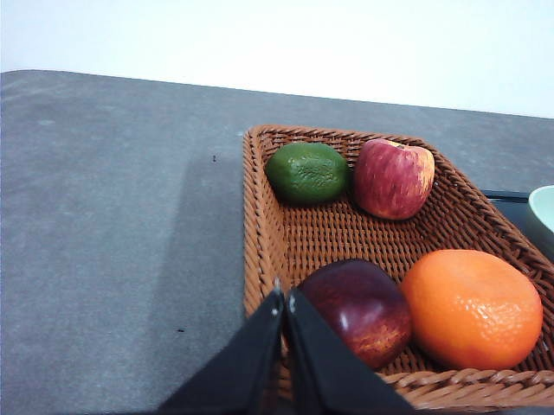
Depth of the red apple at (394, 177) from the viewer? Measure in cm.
33.6 cm
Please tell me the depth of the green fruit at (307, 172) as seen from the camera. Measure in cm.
34.8 cm
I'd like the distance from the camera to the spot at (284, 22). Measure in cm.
65.2 cm
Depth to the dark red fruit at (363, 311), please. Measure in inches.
7.8 in
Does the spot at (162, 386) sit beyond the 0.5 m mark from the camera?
nope
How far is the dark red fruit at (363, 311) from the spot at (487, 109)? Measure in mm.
712 mm
